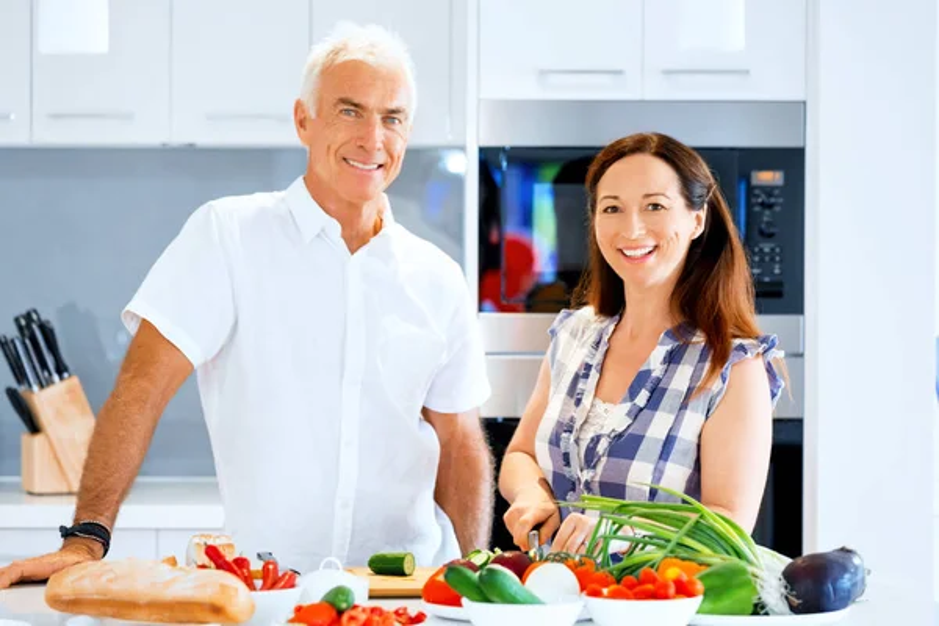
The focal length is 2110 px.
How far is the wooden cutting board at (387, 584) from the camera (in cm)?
249.5
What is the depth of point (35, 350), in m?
3.95
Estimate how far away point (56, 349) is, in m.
3.97
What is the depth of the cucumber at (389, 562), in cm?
254.0
